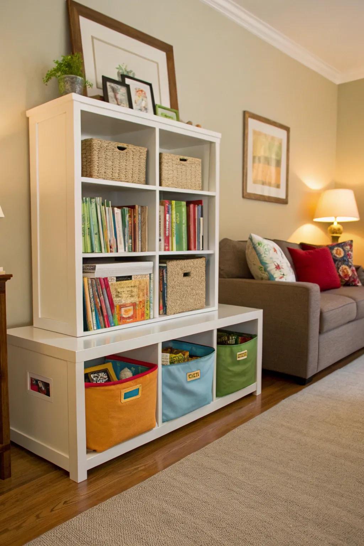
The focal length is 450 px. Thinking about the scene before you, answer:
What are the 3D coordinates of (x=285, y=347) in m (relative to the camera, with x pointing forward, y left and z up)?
(2.77, -0.65, -0.47)

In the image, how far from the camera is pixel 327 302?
9.66 ft

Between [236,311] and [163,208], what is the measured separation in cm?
73

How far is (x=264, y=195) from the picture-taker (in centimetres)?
393

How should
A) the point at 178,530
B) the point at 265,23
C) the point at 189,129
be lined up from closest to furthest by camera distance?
the point at 178,530 → the point at 189,129 → the point at 265,23

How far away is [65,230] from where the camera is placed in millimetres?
1883

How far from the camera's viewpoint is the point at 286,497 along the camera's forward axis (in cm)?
156

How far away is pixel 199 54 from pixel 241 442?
2.61 m

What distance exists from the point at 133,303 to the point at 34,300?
1.53 ft

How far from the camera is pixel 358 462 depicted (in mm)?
1813

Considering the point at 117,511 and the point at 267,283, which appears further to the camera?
the point at 267,283

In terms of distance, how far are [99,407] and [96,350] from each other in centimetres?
23

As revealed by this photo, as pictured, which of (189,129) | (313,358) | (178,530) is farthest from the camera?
(313,358)

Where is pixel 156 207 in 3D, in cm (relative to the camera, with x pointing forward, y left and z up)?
(217, 13, 32)

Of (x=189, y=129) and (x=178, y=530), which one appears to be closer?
(x=178, y=530)

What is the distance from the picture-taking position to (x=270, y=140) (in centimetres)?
395

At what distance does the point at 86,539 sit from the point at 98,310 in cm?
88

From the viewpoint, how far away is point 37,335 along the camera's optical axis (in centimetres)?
191

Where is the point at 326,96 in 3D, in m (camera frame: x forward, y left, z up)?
(4.74, -1.54, 1.87)

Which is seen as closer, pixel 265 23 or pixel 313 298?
pixel 313 298

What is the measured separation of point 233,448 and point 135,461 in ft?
1.39

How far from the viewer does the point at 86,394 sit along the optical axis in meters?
1.72

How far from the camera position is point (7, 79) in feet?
6.72
